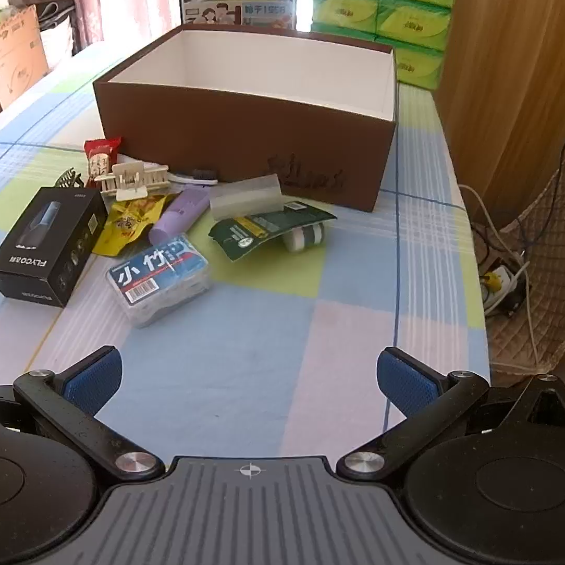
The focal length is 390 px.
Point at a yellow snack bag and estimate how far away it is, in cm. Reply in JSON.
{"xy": [127, 221], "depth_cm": 38.7}
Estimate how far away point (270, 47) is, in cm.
53.8
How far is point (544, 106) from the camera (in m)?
0.67
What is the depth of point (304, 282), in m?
0.36
